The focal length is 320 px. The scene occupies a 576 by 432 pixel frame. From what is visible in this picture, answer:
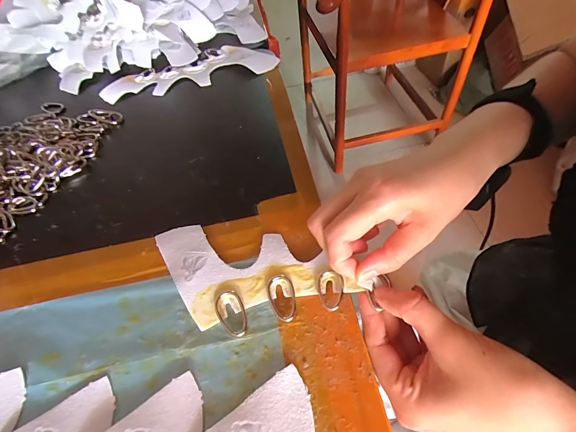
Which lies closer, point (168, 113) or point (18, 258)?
point (18, 258)

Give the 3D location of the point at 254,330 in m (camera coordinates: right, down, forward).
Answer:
(-0.023, 0.080, 0.226)

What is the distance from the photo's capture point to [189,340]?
226 mm

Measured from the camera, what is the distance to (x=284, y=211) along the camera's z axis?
288mm

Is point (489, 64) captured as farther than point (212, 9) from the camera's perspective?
Yes

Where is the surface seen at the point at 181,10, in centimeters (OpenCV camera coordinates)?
(-15.1, -29.2, 46.0)

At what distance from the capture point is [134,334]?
9.21 inches

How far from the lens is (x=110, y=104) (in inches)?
16.08

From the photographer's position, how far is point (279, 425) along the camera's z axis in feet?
0.618

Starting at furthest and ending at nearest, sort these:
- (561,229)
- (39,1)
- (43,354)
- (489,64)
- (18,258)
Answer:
(489,64) > (39,1) > (561,229) > (18,258) > (43,354)

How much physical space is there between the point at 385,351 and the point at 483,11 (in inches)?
42.62

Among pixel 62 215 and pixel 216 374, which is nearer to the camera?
pixel 216 374

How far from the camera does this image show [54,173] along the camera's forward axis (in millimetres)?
328

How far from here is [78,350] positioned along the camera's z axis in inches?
9.04

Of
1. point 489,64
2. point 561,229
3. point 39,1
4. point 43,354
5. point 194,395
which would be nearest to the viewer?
point 194,395

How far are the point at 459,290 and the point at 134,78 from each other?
0.489 metres

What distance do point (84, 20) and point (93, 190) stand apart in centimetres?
30.7

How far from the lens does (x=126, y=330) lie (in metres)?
0.237

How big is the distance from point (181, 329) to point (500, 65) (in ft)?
5.211

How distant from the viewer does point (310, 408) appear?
0.194 m

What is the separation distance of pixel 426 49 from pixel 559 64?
30.78 inches

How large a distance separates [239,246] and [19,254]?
7.80 inches

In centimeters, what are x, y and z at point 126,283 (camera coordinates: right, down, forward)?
(-12.9, 5.4, 25.9)
